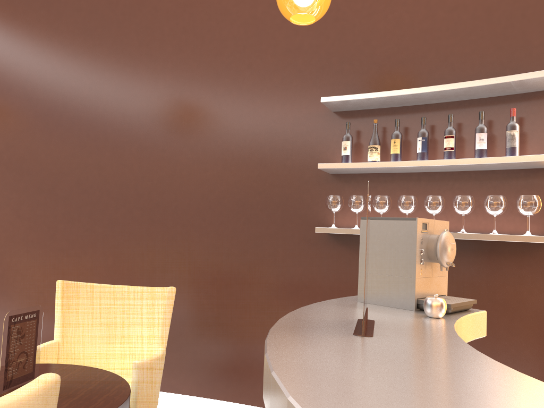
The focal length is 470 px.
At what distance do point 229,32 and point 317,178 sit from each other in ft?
4.50

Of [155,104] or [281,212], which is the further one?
[155,104]

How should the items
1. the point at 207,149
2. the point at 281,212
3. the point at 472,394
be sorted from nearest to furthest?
the point at 472,394 < the point at 281,212 < the point at 207,149

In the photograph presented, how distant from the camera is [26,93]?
3961mm

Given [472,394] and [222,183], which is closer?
[472,394]

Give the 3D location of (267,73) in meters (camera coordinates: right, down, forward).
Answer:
(-0.03, -0.99, 3.57)

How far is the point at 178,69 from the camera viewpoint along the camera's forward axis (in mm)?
3786

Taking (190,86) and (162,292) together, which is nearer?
(162,292)

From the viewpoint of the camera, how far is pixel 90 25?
3.94m

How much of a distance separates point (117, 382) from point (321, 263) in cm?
166

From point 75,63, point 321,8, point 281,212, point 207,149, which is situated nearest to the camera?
point 321,8

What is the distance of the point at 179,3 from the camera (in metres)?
3.82

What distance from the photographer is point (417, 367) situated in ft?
3.13

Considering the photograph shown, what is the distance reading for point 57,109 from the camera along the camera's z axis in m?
3.93

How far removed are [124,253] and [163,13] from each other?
1972 millimetres

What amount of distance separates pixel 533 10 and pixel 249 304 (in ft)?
8.63

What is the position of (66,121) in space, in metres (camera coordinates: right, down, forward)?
(-1.71, -0.69, 3.91)

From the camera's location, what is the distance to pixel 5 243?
153 inches

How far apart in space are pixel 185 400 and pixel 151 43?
2863 mm

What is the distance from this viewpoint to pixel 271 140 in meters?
3.53

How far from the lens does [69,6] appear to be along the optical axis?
398 centimetres

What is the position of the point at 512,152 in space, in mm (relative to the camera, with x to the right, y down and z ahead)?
(1335, -284, 2610)

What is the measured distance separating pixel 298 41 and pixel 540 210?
2010mm
